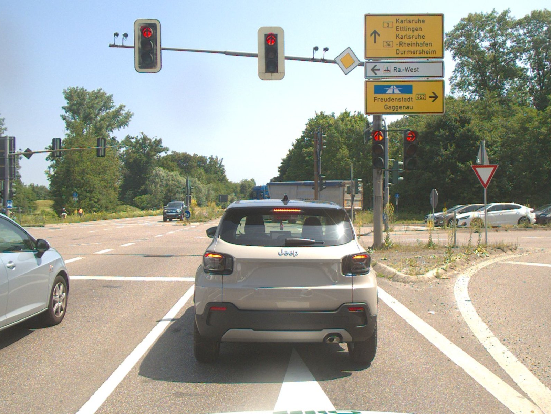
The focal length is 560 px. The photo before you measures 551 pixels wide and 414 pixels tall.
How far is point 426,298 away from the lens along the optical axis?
910 centimetres

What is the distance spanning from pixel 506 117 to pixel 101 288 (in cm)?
5512

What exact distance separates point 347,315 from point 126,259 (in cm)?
1108

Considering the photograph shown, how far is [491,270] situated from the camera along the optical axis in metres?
12.6

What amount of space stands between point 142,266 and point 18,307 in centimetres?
765

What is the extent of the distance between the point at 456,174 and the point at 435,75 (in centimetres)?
3893

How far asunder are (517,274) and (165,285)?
7.60 m

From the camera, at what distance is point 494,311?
26.4ft

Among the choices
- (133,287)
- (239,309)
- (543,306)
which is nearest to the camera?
(239,309)

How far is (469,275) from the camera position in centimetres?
1186

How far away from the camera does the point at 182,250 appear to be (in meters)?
18.2

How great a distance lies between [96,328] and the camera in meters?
6.84

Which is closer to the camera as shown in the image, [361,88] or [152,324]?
[152,324]

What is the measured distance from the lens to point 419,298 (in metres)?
9.07

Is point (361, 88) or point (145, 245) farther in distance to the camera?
point (145, 245)

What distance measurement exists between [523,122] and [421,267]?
44585 mm

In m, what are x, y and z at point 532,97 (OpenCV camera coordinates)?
(31.84, -12.90, 68.04)

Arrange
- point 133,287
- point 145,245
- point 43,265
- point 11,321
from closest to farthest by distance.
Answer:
1. point 11,321
2. point 43,265
3. point 133,287
4. point 145,245

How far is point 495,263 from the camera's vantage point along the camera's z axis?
1395 centimetres

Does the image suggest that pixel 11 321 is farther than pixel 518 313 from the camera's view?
No

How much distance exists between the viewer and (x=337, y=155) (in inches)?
2708

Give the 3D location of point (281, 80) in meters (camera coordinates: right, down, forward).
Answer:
(0.18, -3.61, 16.72)

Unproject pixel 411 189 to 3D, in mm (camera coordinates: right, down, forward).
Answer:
(14280, -1725, 58041)
